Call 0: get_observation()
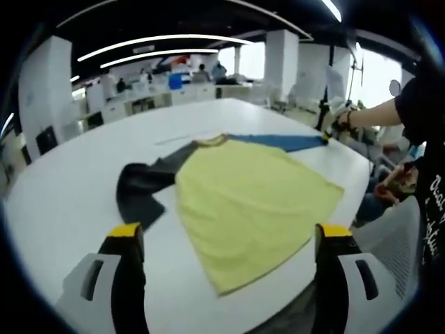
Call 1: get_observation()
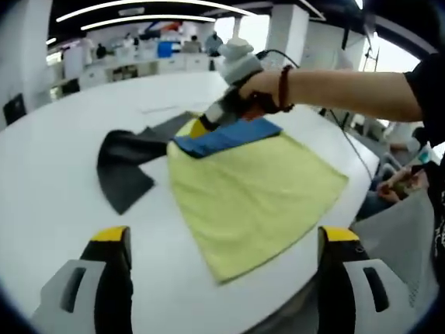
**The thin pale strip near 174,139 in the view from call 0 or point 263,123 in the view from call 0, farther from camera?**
Point 263,123 in the view from call 0

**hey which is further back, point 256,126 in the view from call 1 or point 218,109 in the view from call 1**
Point 256,126 in the view from call 1

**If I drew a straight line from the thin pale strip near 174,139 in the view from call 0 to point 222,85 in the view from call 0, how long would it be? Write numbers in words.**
Two hundred forty centimetres

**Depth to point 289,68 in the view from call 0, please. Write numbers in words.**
Three hundred thirty-nine centimetres

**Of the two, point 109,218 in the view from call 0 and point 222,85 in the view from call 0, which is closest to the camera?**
Point 109,218 in the view from call 0

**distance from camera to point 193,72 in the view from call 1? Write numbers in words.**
One hundred one centimetres

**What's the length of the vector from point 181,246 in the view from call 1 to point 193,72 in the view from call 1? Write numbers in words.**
One hundred twelve centimetres

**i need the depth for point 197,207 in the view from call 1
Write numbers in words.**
Twenty-four centimetres

